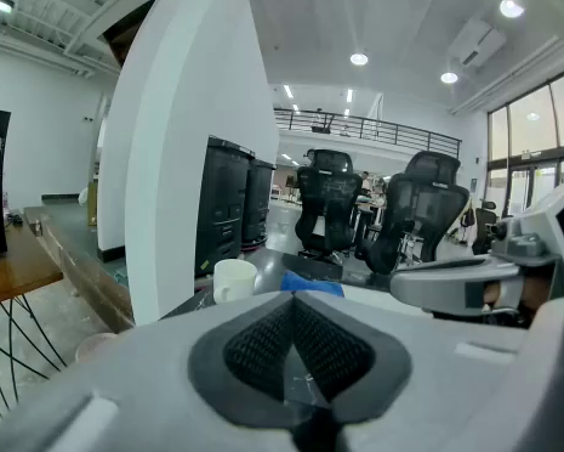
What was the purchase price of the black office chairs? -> The price of the chairs cannot be determined from the photo.
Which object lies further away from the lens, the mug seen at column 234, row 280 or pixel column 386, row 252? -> pixel column 386, row 252
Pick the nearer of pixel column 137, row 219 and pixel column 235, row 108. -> pixel column 137, row 219
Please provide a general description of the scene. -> The photo shows a bright indoor space resembling an office or workshop, with white walls, ceiling lights, and a railing along an upper level. Black high-backed chairs and dark containers stand in the background. The gripper occupies the foreground, with several items on a surface just beyond it.
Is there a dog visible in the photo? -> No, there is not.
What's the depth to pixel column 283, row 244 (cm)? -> 269.5 centimeters
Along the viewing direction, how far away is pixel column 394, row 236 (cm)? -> 101.4 centimeters
